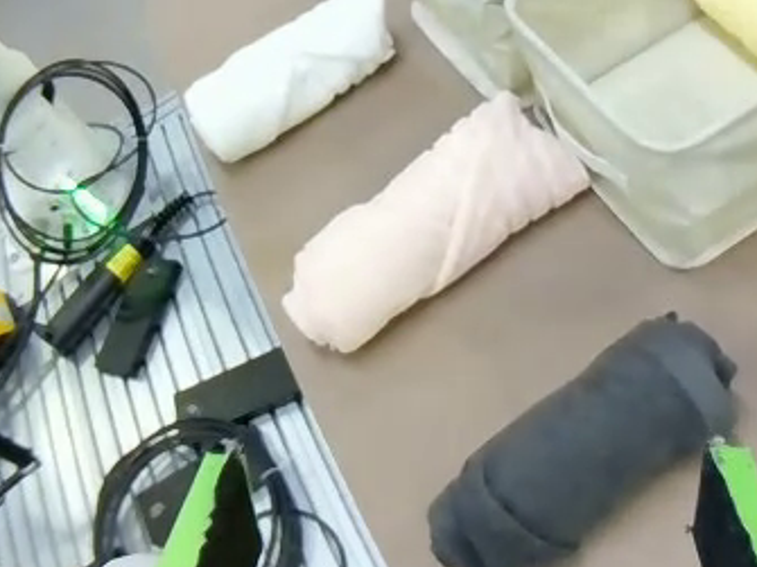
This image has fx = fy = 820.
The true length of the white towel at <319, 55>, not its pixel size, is 20.7 cm.
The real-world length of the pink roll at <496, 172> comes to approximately 23.9 cm.
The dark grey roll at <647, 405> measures 7.9 cm across.
